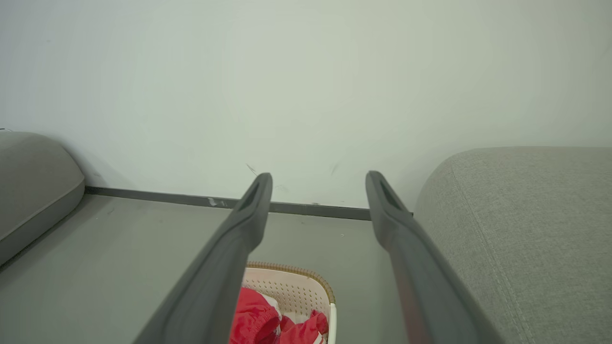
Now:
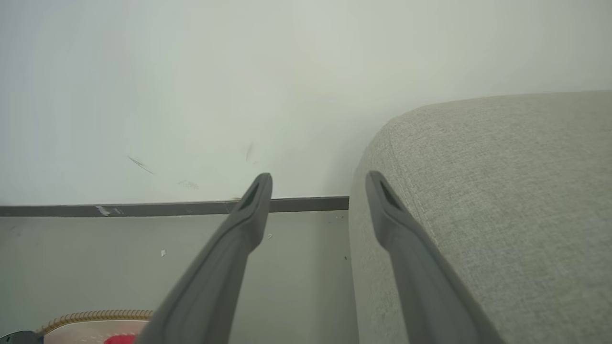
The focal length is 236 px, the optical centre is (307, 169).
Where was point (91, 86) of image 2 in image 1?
[238, 115]
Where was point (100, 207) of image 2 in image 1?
[211, 199]
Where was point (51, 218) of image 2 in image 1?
[170, 203]
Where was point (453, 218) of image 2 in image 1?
[488, 209]
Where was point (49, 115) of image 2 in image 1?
[202, 130]
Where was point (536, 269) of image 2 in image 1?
[525, 230]
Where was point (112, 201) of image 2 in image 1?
[221, 195]
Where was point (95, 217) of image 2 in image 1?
[203, 206]
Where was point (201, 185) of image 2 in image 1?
[292, 190]
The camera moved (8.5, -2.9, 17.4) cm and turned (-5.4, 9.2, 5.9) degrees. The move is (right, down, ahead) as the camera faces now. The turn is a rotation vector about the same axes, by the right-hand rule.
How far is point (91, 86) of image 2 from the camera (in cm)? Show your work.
Match in image 1: (238, 115)
Lens distortion: too large to triangulate
Depth by eye ≈ 39.6 cm
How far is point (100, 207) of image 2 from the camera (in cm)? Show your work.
Match in image 1: (211, 199)
Lens distortion: too large to triangulate
Depth by eye ≈ 61.3 cm
